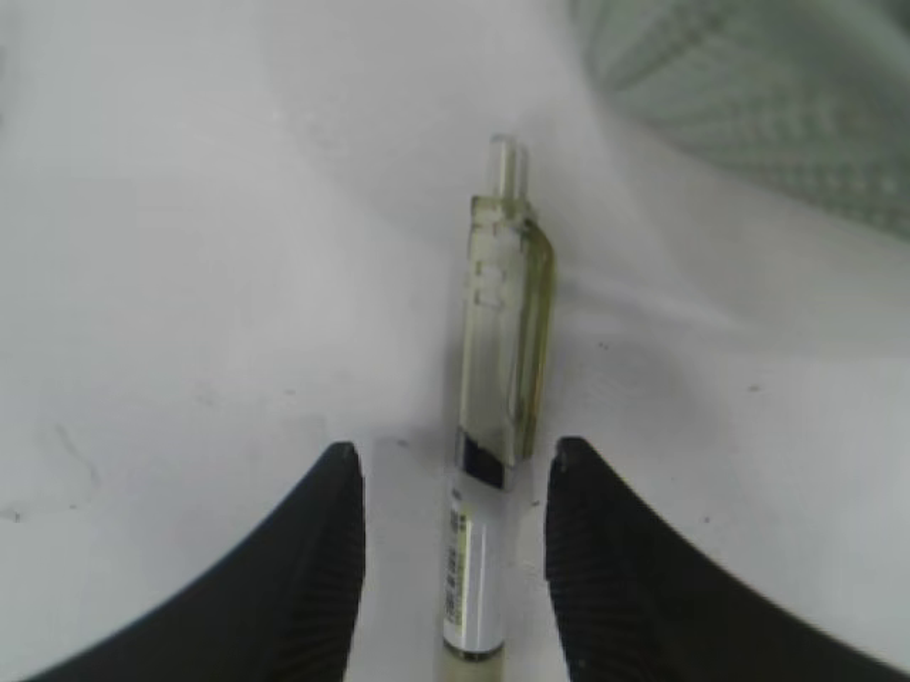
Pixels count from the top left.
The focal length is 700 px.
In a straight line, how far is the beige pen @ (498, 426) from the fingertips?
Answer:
0.4 inches.
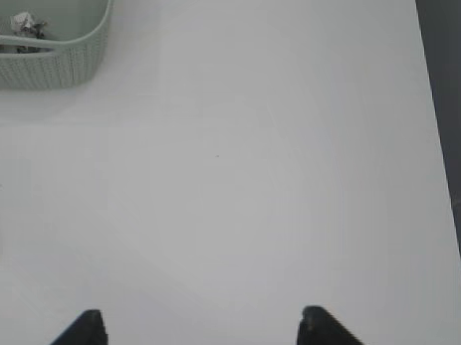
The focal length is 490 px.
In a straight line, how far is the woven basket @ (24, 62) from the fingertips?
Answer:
12.1 inches.
